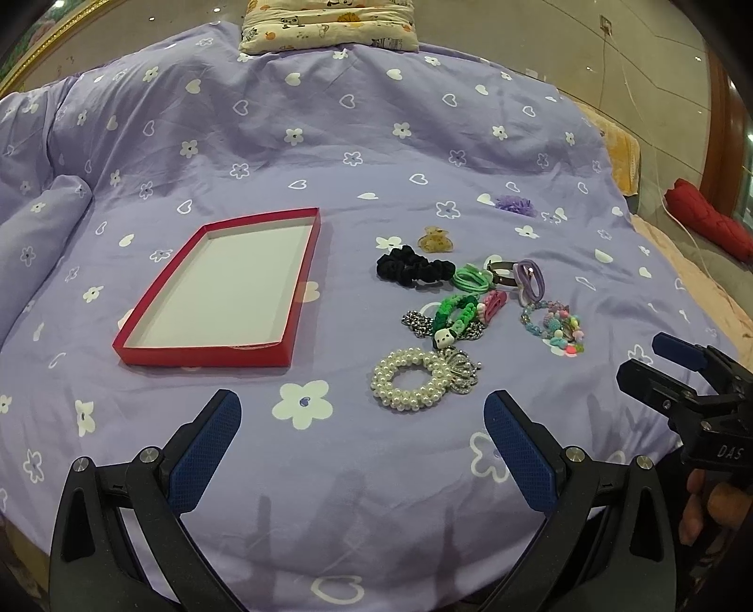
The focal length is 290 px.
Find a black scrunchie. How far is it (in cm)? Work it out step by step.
Pixel: (404, 266)
Edges: (380, 257), (449, 280)
Size in the image = √((449 − 380)² + (280 − 257)²) = 73 px
Physical size ≈ 8.3 cm
Depth = focal length × physical size ÷ size in the image = 290 × 8.3 ÷ 73 = 33.0 cm
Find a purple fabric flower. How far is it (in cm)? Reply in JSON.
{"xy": [518, 205], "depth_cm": 45.5}
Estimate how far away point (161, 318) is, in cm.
29.3
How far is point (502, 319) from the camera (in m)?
0.276
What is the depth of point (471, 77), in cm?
54.7
